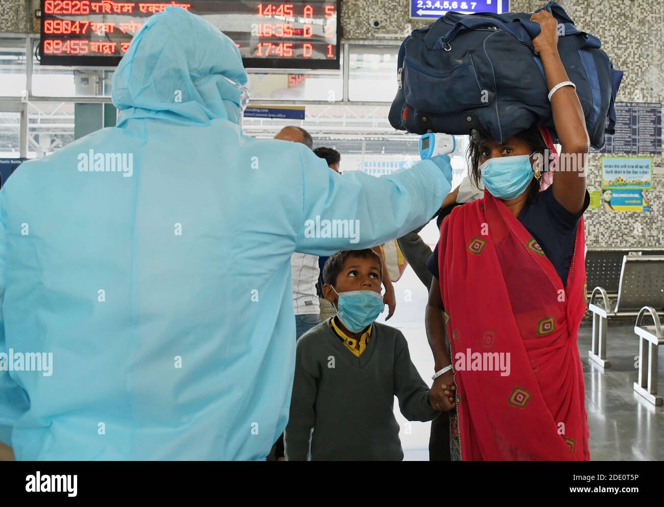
* **true width of the woman carrying luggage @ (516,290):** 37 centimeters
* **the protective hood @ (179,71) distance from viewpoint:** 198 centimeters
* **the young boy @ (352,373) breadth:** 35 centimeters
* **width of the protective hood @ (179,71) in scene:** 27 centimeters
